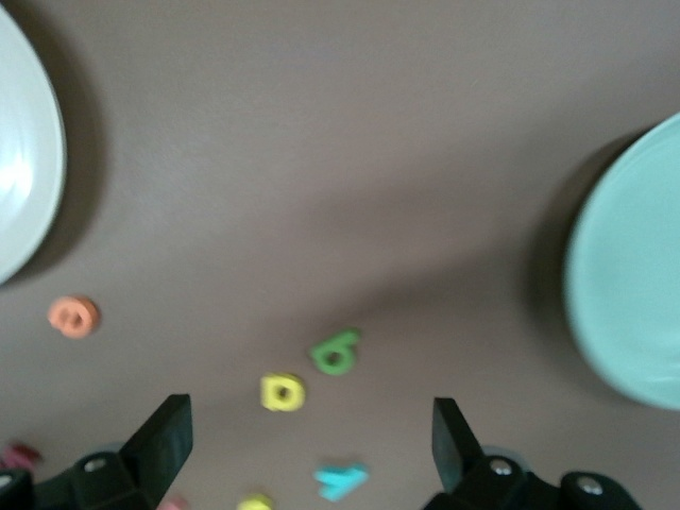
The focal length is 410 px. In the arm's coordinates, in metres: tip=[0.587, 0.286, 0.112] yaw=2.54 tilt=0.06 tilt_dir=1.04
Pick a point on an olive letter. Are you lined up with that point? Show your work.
Olive letter: pixel (337, 352)
Where the gripper would land: (324, 316)
Gap right in the picture ≈ 0.008 m
Gap up in the picture ≈ -0.025 m
Picture right, in the arm's axes = (cos(yaw), sin(yaw)) = (cos(2.54), sin(2.54)) = (-0.824, 0.566)
Picture up, in the arm's axes = (-sin(yaw), cos(yaw)) = (-0.566, -0.824)
Move = gap right × picture right + gap up × picture up = 0.008 × (-0.824, 0.566) + (-0.025) × (-0.566, -0.824) = (0.008, 0.025) m
New position = tip + move = (0.587, 0.286) + (0.008, 0.025) = (0.595, 0.311) m
Distance to move = √(0.008² + 0.025²) = 0.026 m
Lined up (within 0.02 m)? 0.026 ≥ 0.02, so no
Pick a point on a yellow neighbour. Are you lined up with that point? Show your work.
Yellow neighbour: pixel (282, 392)
Where the gripper would land: (324, 316)
Gap right in the picture ≈ -0.031 m
Gap up in the picture ≈ -0.055 m
Picture right, in the arm's axes = (cos(yaw), sin(yaw)) = (cos(2.54), sin(2.54)) = (-0.824, 0.566)
Picture up, in the arm's axes = (-sin(yaw), cos(yaw)) = (-0.566, -0.824)
Move = gap right × picture right + gap up × picture up = -0.031 × (-0.824, 0.566) + (-0.055) × (-0.566, -0.824) = (0.057, 0.028) m
New position = tip + move = (0.587, 0.286) + (0.057, 0.028) = (0.644, 0.314) m
Distance to move = √(0.057² + 0.028²) = 0.064 m
Lined up (within 0.02 m)? 0.064 ≥ 0.02, so no
